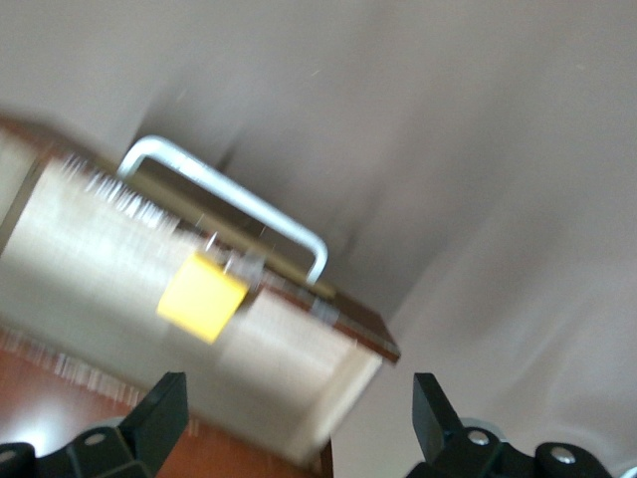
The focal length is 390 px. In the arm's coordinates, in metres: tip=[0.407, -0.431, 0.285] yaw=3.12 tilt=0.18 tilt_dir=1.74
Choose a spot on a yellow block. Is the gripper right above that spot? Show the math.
Yellow block: pixel (202, 296)
Spot straight below the gripper: (301, 287)
Offset right in the picture ≈ -0.075 m
Offset up in the picture ≈ -0.008 m
Picture right, in the arm's axes = (cos(yaw), sin(yaw)) = (cos(3.12), sin(3.12)) = (-1.000, 0.022)
Picture up, in the arm's axes = (-sin(yaw), cos(yaw)) = (-0.022, -1.000)
Move = offset right × picture right + offset up × picture up = -0.075 × (-1.000, 0.022) + (-0.008) × (-0.022, -1.000) = (0.075, 0.006) m
Target = tip + move = (0.407, -0.431) + (0.075, 0.006) = (0.482, -0.425) m
Distance to move = √(0.075² + 0.006²) = 0.075 m
Lined up (within 0.02 m)? 0.075 ≥ 0.02, so no
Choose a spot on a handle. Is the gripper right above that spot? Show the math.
Handle: pixel (155, 148)
Spot straight below the gripper: (301, 287)
Offset right in the picture ≈ -0.106 m
Offset up in the picture ≈ 0.100 m
Picture right, in the arm's axes = (cos(yaw), sin(yaw)) = (cos(3.12), sin(3.12)) = (-1.000, 0.022)
Picture up, in the arm's axes = (-sin(yaw), cos(yaw)) = (-0.022, -1.000)
Move = offset right × picture right + offset up × picture up = -0.106 × (-1.000, 0.022) + 0.100 × (-0.022, -1.000) = (0.104, -0.102) m
Target = tip + move = (0.407, -0.431) + (0.104, -0.102) = (0.511, -0.533) m
Distance to move = √(0.104² + (-0.102)²) = 0.146 m
Lined up (within 0.02 m)? 0.146 ≥ 0.02, so no
